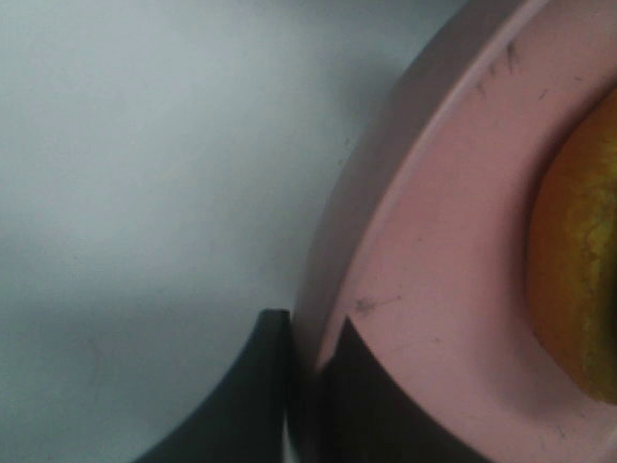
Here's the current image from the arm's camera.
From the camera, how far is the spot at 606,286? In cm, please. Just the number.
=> 12.4
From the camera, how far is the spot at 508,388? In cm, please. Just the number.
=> 14.4
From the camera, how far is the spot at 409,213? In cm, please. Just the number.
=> 11.3
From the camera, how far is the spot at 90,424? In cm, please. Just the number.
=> 20.8
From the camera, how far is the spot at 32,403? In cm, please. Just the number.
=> 19.3
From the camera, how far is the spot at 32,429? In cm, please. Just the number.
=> 19.5
